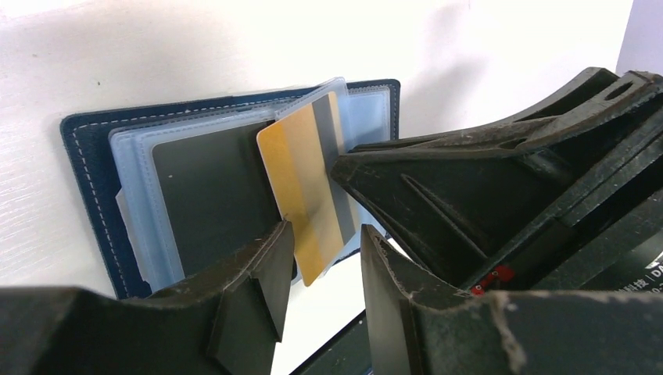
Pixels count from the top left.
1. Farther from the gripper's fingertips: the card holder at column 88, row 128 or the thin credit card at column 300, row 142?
card holder
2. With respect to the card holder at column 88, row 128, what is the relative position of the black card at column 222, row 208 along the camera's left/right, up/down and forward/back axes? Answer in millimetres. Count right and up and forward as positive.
32, -27, 32
